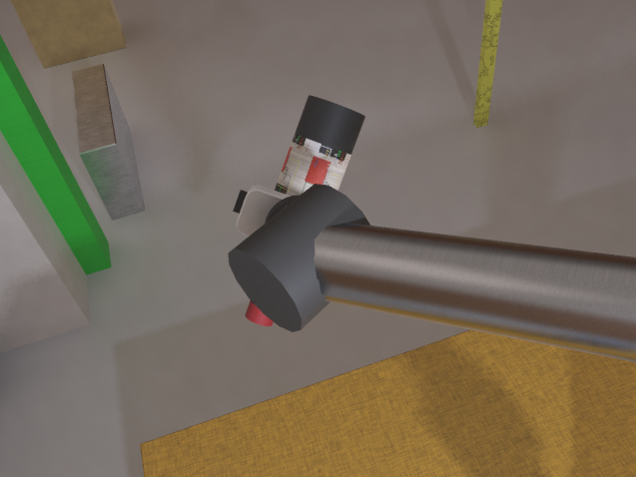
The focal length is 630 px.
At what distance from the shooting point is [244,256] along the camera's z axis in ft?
1.319

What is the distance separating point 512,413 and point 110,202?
180.0 centimetres

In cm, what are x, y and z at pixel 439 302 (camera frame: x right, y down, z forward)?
(6.8, 3.6, 35.6)

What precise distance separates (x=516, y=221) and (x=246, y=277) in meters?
1.873

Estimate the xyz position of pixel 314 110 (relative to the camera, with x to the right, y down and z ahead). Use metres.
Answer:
(-0.004, -0.122, 0.597)

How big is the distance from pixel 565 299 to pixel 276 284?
16.7cm

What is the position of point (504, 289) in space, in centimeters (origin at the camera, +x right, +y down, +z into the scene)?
(9.9, 2.7, 33.4)

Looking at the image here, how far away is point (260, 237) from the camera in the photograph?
40.3 centimetres

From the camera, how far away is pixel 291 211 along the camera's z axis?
416 millimetres

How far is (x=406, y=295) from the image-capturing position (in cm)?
36.6

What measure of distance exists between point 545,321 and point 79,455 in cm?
170.9

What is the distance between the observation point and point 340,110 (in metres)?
0.591

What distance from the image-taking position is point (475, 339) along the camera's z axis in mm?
906

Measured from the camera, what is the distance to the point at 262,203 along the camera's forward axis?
54.0 cm

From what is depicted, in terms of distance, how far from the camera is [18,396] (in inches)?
74.41

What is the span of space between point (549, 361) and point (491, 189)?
4.799 feet

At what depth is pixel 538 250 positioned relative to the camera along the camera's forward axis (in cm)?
34.1

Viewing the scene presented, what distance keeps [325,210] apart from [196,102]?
251.3cm
